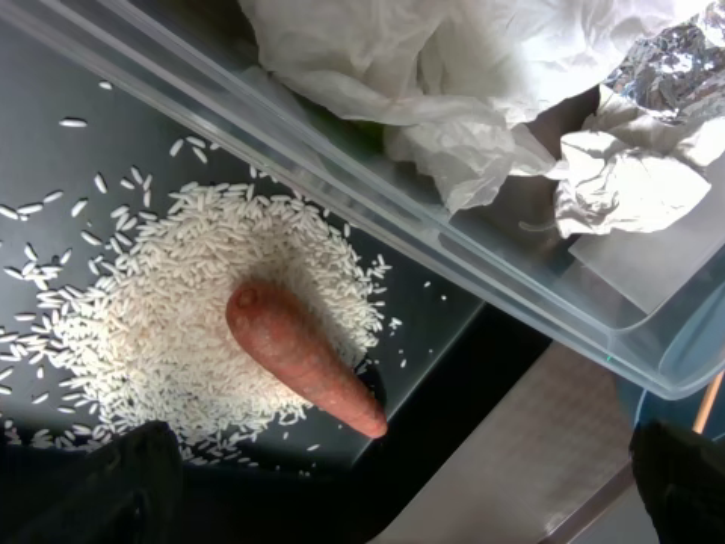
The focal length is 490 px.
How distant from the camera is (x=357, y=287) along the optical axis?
22.4cm

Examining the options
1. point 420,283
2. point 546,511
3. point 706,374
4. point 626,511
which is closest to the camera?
point 706,374

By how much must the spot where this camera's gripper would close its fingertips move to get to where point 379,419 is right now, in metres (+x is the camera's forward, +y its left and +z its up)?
(0.160, -0.003, -0.043)

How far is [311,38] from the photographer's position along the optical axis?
147 millimetres

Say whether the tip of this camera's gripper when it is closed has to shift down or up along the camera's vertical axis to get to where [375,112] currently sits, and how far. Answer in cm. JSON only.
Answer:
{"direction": "up", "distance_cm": 8.2}

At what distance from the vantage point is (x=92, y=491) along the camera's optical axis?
2.92 inches

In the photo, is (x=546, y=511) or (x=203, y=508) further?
(x=546, y=511)

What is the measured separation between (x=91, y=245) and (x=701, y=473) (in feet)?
0.61

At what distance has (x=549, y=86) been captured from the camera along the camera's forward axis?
147 mm

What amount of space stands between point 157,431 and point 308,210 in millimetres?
118

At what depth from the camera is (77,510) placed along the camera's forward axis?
0.07 meters

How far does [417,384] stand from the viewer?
27.6 cm

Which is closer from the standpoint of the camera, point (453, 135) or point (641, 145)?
point (453, 135)

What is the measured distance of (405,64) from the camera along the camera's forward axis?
148mm

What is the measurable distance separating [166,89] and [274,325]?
0.280ft

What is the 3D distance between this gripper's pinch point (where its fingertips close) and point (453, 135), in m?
0.10

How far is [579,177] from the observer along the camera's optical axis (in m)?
0.19

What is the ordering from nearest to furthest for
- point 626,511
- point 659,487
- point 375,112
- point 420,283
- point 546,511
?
1. point 659,487
2. point 375,112
3. point 420,283
4. point 546,511
5. point 626,511

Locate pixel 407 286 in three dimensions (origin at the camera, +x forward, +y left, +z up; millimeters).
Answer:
(234, -22, -7)

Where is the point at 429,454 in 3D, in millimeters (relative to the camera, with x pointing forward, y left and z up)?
(262, -37, -98)

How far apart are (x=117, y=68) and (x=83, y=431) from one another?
6.06 inches

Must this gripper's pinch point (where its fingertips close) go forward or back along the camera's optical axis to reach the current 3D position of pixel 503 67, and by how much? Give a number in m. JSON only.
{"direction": "forward", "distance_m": 0.049}

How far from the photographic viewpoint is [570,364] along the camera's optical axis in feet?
1.04

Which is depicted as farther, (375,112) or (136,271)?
(136,271)

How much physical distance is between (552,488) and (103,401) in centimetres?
36.3

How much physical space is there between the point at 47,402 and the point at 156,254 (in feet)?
0.26

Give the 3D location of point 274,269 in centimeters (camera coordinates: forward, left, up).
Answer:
(20.3, 3.5, 0.1)
